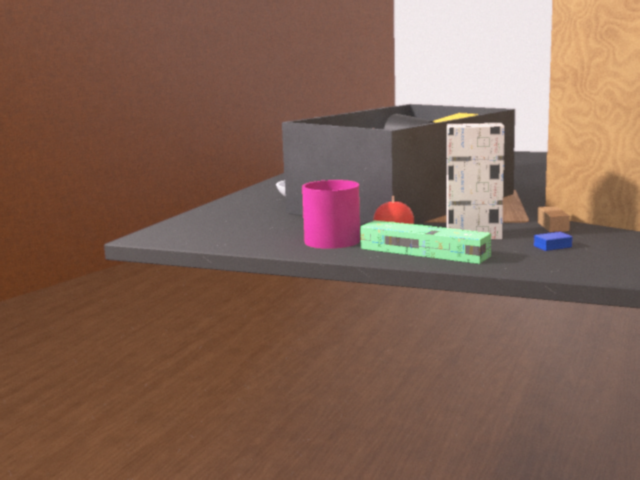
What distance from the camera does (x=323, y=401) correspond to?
9.566 feet

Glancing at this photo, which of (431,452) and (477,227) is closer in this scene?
(477,227)

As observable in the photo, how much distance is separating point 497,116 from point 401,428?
1400 mm

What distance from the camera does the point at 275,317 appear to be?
377.4cm

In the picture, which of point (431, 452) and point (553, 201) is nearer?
point (553, 201)

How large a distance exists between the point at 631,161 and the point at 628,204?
7.1 centimetres

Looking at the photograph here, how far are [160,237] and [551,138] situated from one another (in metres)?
0.69

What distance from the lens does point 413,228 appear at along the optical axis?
4.212ft

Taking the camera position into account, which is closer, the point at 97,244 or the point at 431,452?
the point at 431,452

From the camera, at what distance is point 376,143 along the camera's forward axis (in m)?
1.39

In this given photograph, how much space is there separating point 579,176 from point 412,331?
7.152 feet

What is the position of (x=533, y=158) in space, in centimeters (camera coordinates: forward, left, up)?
(209.9, -53.6, 20.4)

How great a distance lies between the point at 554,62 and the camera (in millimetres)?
1410

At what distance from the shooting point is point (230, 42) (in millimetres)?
5225

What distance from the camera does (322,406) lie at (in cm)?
287.8

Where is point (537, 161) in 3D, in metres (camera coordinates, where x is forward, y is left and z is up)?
(2.053, -0.534, 0.193)

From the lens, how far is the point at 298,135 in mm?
1519
